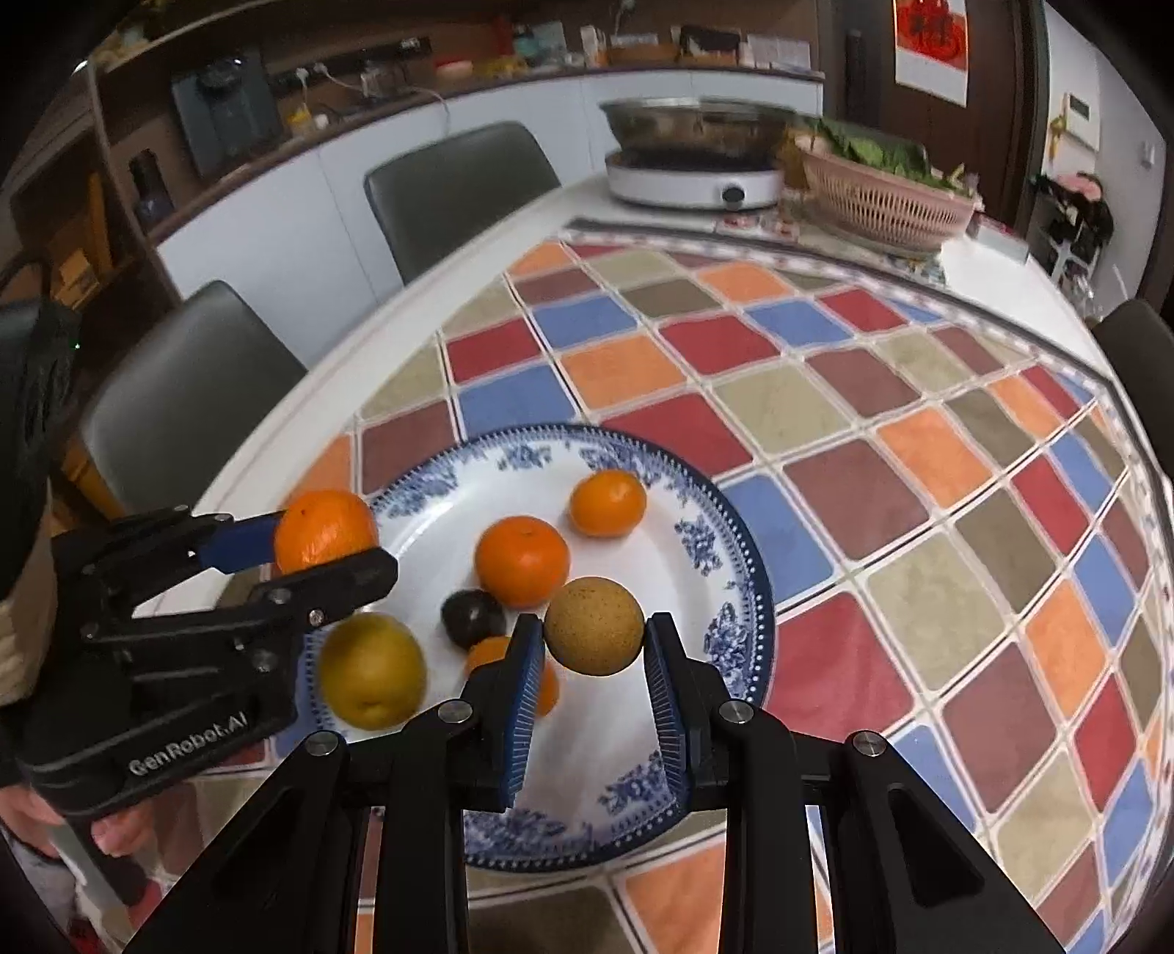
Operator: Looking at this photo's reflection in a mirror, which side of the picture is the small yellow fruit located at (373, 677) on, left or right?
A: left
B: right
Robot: B
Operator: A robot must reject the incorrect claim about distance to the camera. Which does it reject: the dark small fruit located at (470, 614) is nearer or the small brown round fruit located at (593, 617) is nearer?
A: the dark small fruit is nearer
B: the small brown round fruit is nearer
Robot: A
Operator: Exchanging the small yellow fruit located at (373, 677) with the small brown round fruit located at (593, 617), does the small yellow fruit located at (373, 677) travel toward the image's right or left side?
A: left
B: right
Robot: B
